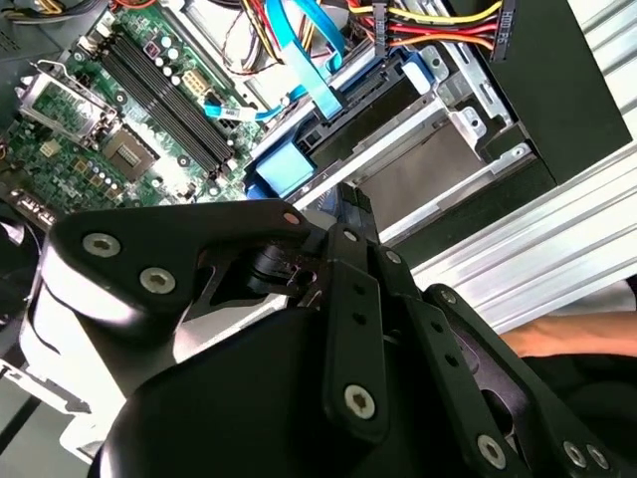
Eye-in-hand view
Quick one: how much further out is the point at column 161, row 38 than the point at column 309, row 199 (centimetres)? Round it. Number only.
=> 9
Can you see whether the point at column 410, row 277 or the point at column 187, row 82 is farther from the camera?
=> point at column 187, row 82
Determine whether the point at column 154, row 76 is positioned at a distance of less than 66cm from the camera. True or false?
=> true
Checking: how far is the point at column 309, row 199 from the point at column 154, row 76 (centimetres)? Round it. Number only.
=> 20
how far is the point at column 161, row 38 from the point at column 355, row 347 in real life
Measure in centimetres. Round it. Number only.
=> 33
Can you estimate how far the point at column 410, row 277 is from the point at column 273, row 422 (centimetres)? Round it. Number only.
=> 7
